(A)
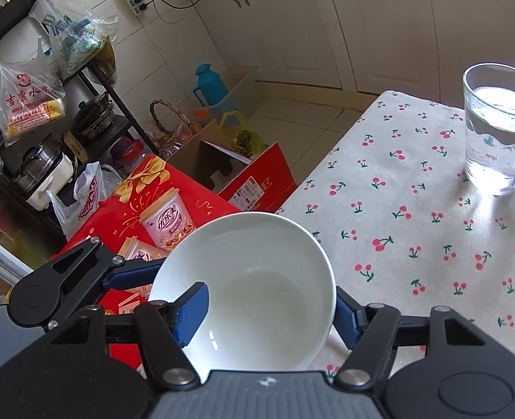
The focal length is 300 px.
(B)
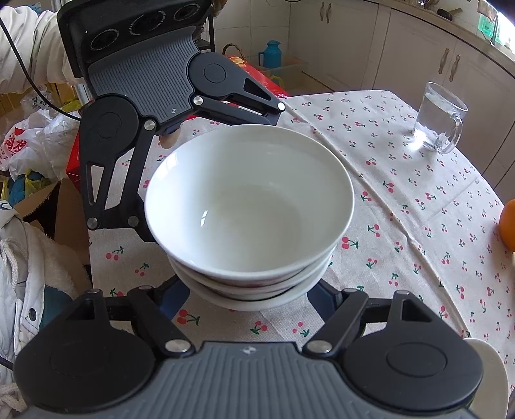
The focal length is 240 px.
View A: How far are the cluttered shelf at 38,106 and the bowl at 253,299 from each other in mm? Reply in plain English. Approximately 1044mm.
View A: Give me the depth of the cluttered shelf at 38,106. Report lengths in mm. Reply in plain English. 767mm.
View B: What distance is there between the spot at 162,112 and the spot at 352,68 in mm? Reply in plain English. About 1416mm.
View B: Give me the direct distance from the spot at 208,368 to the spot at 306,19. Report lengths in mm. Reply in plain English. I'd say 1820mm.
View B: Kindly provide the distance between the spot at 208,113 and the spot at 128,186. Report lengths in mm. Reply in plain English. They're about 76mm apart.
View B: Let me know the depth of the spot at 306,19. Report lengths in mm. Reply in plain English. Close to 1148mm.
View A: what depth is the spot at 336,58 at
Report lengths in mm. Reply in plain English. Around 1088mm.
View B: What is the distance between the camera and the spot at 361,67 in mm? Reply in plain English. The depth is 1031mm.
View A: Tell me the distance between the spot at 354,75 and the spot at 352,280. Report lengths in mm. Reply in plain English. Roughly 1122mm in a straight line.
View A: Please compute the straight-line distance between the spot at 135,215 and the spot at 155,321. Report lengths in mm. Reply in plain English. Estimated: 384mm.
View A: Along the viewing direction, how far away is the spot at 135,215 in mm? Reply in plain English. Roughly 431mm from the viewpoint.
